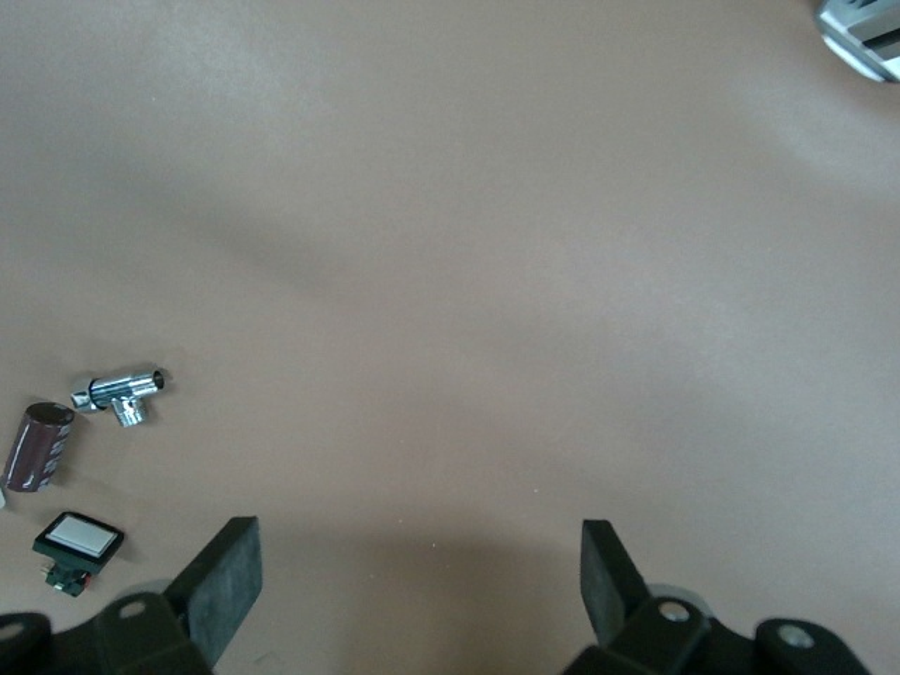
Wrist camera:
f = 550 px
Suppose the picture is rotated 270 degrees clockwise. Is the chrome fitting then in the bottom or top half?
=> bottom
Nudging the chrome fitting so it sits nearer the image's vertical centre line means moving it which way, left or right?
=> right
